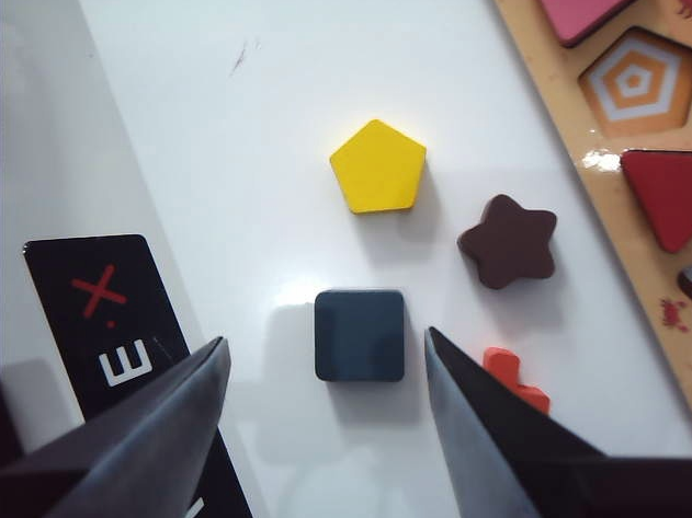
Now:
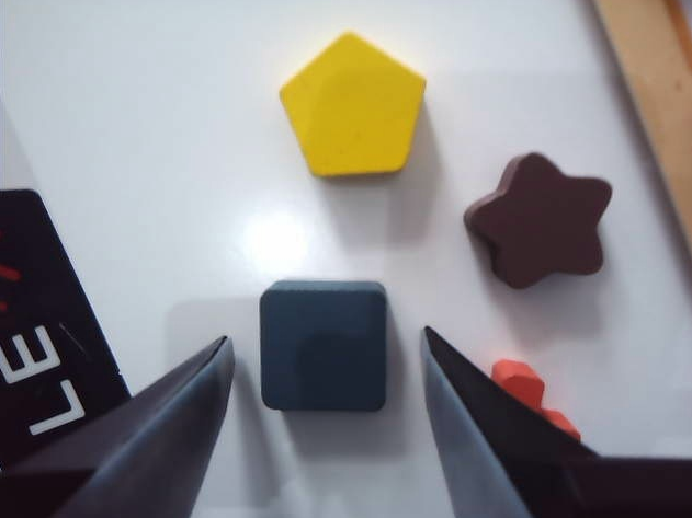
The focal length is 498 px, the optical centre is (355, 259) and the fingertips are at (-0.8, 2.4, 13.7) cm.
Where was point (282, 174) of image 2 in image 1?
[331, 215]
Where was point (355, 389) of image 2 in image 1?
[382, 361]
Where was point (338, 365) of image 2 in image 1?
[369, 344]
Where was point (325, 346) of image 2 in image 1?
[360, 331]
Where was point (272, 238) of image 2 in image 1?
[324, 259]
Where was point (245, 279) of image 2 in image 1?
[306, 291]
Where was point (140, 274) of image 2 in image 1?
[230, 288]
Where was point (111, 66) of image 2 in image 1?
[214, 143]
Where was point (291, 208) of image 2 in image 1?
[337, 238]
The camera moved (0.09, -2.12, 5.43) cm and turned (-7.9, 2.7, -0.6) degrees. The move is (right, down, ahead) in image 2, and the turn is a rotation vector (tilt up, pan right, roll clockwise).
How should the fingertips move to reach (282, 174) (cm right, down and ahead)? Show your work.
Match in image 1: (331, 215)
Lens distortion: small
With the camera's turn undone = (331, 215) rotated by (7.9, -2.7, 0.6) degrees = (307, 144)
Disparity in y = 144 − 174 = -30 px
Pixels from centre = 144 − 259 = -115 px
Depth = (focal length × move down − pixels from centre × move ahead) / disparity = (498 × (-2.12) − (-115) × 5.43) / (-30) = (-1055.76 − (-624.45)) / (-30) = -431.31 / (-30) = 14.4 cm
Right of the camera = (x − centre x) × depth / focal length = (282 − 355) × 14.4 / 498 = -2.1 cm
Down from the camera = (y − centre y) × depth / focal length = (174 − 259) × 14.4 / 498 = -2.5 cm
From the fingertips = (right, down, depth) − fingertips = (-2.1, -2.5, 14.4) − (-0.8, 2.4, 13.7) = (-1.3, -4.9, 0.7) cm
Between the fingers? no
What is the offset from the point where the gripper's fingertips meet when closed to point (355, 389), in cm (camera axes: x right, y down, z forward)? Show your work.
Match in image 1: (382, 361)
Lens distortion: small
With the camera's turn undone = (382, 361) rotated by (7.9, -2.7, 0.6) degrees = (357, 291)
Disparity in y = 291 − 389 = -98 px
Pixels from centre = 291 − 259 = 32 px
Depth = (focal length × move down − pixels from centre × move ahead) / disparity = (498 × (-2.12) − 32 × 5.43) / (-98) = (-1055.76 − 173.76) / (-98) = -1229.52 / (-98) = 12.5 cm
Right of the camera = (x − centre x) × depth / focal length = (355 − 355) × 12.5 / 498 = 0.0 cm
Down from the camera = (y − centre y) × depth / focal length = (389 − 259) × 12.5 / 498 = 3.3 cm
From the fingertips = (right, down, depth) − fingertips = (0.0, 3.3, 12.5) − (-0.8, 2.4, 13.7) = (0.8, 0.9, -1.2) cm
Between the fingers? yes
